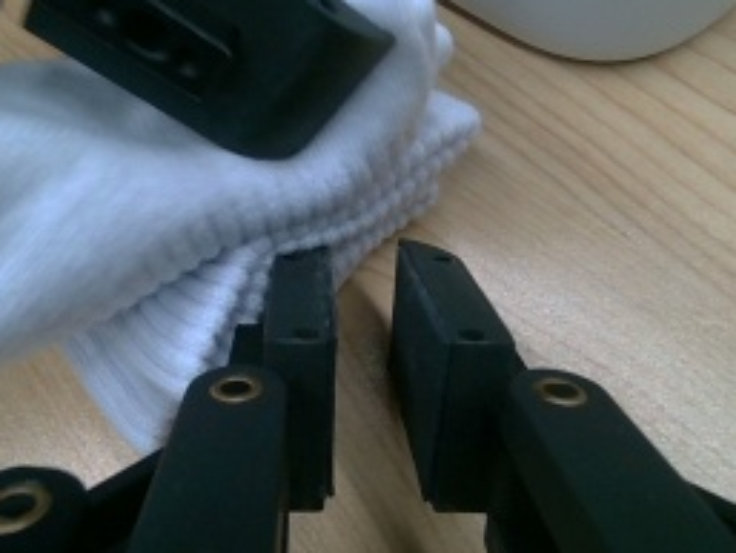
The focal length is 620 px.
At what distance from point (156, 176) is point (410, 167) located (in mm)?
39

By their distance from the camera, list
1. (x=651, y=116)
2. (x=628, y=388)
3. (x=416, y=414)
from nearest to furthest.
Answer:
1. (x=416, y=414)
2. (x=628, y=388)
3. (x=651, y=116)

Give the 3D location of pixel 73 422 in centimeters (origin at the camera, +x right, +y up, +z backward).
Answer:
(-5.2, -2.6, -10.5)

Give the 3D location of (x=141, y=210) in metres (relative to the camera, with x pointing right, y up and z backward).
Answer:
(-0.031, 0.009, -0.081)

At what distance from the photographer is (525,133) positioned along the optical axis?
135mm

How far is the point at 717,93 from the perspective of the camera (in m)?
0.137

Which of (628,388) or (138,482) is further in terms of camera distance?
(628,388)

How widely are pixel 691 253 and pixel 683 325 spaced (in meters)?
0.015

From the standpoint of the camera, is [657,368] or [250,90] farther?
[657,368]

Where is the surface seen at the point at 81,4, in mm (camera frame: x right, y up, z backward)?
(-32, 31, -67)

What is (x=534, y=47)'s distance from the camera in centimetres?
14.5

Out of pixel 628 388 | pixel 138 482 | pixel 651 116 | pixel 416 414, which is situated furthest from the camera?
pixel 651 116

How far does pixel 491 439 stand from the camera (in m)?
0.078

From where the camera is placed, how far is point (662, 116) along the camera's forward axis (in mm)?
135

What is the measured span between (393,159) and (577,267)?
0.151 feet

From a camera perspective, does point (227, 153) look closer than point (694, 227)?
Yes

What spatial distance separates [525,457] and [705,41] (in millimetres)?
118

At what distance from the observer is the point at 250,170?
0.093 m

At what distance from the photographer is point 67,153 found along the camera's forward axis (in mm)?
79

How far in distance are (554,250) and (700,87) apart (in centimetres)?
5.2

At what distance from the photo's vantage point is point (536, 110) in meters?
0.138

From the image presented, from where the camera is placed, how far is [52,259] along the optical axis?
0.264ft

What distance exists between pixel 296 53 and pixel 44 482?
58 millimetres
